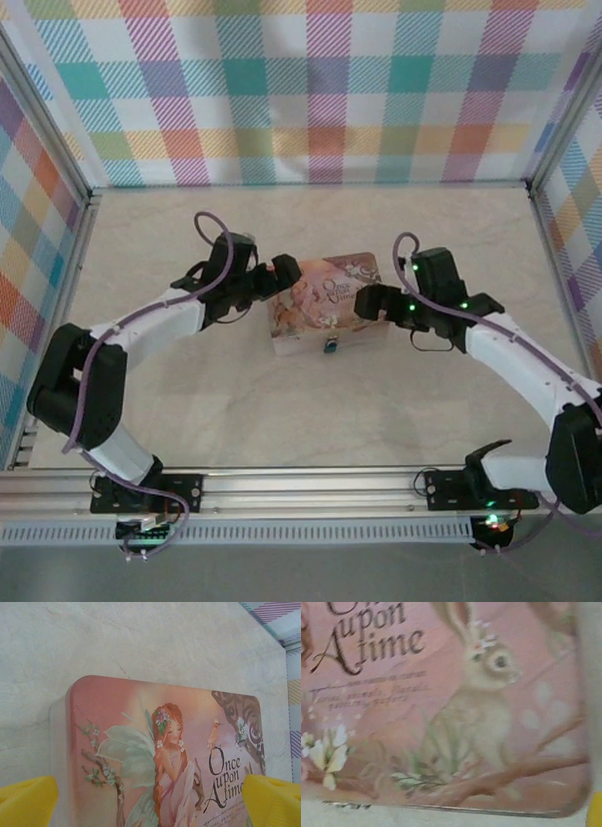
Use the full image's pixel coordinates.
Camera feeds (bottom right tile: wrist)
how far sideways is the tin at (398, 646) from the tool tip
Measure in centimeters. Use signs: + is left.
1.2
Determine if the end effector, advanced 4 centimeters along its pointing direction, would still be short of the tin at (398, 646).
Yes
